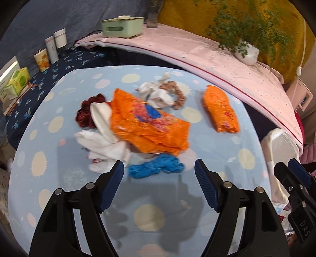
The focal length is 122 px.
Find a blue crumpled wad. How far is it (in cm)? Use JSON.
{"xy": [155, 168], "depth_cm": 17.0}
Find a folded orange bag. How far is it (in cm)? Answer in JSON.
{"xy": [220, 108], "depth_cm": 24.8}
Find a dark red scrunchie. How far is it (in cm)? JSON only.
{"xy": [85, 114], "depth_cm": 20.6}
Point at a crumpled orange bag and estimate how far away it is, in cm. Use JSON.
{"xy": [146, 126], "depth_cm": 18.4}
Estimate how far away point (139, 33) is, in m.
0.496
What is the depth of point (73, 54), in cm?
51.4
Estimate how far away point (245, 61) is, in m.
0.486
